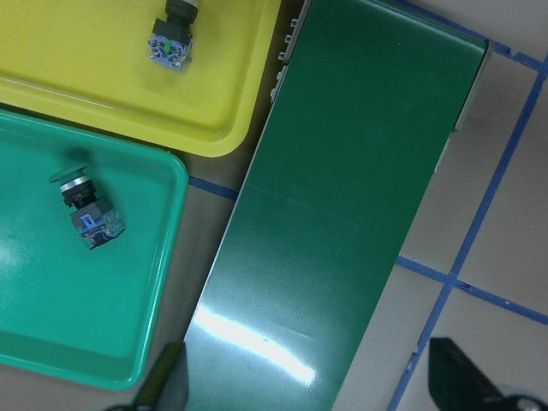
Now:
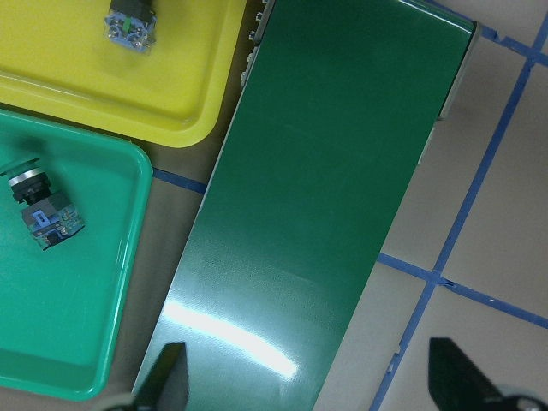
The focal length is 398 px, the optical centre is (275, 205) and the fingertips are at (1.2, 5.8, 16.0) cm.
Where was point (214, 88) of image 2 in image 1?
[245, 102]
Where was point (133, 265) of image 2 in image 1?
[168, 265]
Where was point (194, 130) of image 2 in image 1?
[226, 141]
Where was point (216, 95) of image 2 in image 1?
[247, 110]
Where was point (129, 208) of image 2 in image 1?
[166, 213]
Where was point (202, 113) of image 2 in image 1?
[234, 125]
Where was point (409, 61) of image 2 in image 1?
[426, 77]
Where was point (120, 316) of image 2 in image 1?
[156, 312]
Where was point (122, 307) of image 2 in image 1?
[158, 304]
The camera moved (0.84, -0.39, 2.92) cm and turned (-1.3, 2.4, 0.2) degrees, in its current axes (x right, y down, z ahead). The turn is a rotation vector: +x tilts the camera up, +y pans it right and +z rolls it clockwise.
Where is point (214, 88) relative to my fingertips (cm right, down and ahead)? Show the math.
Same point in image 1: (245, 102)
Lens distortion: small
With the camera's turn undone = (245, 102) rotated by (1.3, -2.4, -0.2) degrees = (228, 92)
Disparity in x = 228 - 214 = 14 px
Pixels from centre = 228 - 275 = -47 px
Depth = (focal length * move right - pixels from centre * move ahead) / disparity = (398 * 0.84 - (-47) * 2.92) / 14 = (334.32 - (-137.24)) / 14 = 471.56 / 14 = 33.7 cm
Right of the camera = (x - centre x) * depth / focal length = (214 - 275) * 33.7 / 398 = -5.2 cm
Down from the camera = (y - centre y) * depth / focal length = (88 - 205) * 33.7 / 398 = -9.9 cm
From the fingertips = (right, down, depth) - fingertips = (-5.2, -9.9, 33.7) - (1.2, 5.8, 16.0) = (-6.4, -15.7, 17.7) cm
Is that point where the fingertips would close? no
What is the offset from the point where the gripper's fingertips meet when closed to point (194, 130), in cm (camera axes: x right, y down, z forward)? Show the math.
Same point in image 1: (226, 141)
Lens distortion: small
With the camera's turn undone = (226, 141) rotated by (1.3, -2.4, -0.2) degrees = (209, 131)
Disparity in x = 209 - 194 = 15 px
Pixels from centre = 209 - 275 = -66 px
Depth = (focal length * move right - pixels from centre * move ahead) / disparity = (398 * 0.84 - (-66) * 2.92) / 15 = (334.32 - (-192.72)) / 15 = 527.04 / 15 = 35.1 cm
Right of the camera = (x - centre x) * depth / focal length = (194 - 275) * 35.1 / 398 = -7.1 cm
Down from the camera = (y - centre y) * depth / focal length = (130 - 205) * 35.1 / 398 = -6.6 cm
From the fingertips = (right, down, depth) - fingertips = (-7.1, -6.6, 35.1) - (1.2, 5.8, 16.0) = (-8.3, -12.4, 19.1) cm
Is that point where the fingertips would close? no
